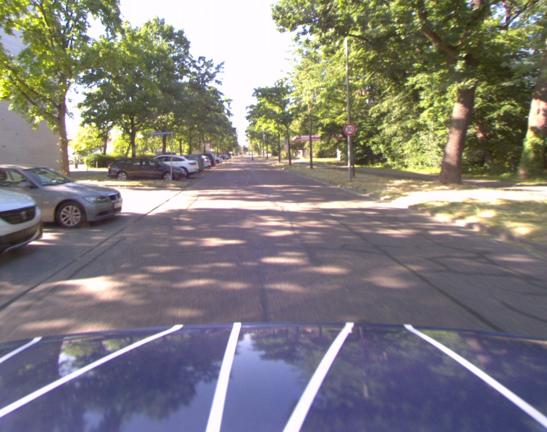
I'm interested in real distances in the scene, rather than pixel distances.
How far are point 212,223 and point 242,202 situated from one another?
3.10m

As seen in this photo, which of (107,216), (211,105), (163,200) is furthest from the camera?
(211,105)

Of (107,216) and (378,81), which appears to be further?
(378,81)

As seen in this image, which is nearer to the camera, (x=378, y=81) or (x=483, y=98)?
(x=483, y=98)

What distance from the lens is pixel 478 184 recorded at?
14.9 meters

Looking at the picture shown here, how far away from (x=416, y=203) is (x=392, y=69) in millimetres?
14024

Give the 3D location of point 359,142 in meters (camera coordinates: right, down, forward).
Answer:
(8.61, -7.50, 34.07)

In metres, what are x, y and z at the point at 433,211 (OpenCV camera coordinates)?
(4.20, -0.18, 9.46)

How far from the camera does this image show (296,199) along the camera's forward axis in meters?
12.4

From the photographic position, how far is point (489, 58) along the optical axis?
57.6 feet

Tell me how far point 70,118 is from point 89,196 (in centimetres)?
1343

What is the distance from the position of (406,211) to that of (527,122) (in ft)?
45.0

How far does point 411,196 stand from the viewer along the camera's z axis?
11.7 meters

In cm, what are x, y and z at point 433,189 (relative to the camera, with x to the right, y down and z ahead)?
(596, -109, 1327)

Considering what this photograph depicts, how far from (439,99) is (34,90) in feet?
69.1

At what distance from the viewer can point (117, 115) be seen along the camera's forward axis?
2247 cm

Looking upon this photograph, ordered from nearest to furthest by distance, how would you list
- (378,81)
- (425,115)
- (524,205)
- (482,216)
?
(482,216) → (524,205) → (425,115) → (378,81)

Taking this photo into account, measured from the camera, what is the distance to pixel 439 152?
2247 cm

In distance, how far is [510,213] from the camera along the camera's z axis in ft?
28.4

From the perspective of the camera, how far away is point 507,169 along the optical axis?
18322 millimetres

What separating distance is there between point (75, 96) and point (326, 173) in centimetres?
1679

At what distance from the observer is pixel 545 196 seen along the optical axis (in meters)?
11.5

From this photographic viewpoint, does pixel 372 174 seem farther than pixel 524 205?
Yes
